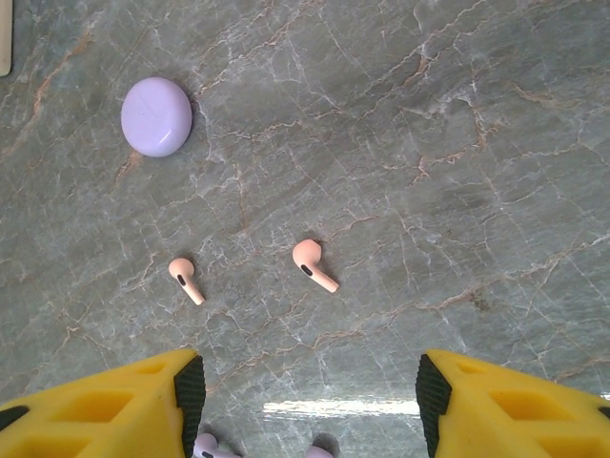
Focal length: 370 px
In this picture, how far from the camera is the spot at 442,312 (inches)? 7.4 inches
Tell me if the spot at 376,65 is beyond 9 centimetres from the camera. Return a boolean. True
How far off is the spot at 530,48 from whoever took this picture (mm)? 171 millimetres
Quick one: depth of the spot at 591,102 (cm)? 16.3 centimetres
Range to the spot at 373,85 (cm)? 19.8 centimetres
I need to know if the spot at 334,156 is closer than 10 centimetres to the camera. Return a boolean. False
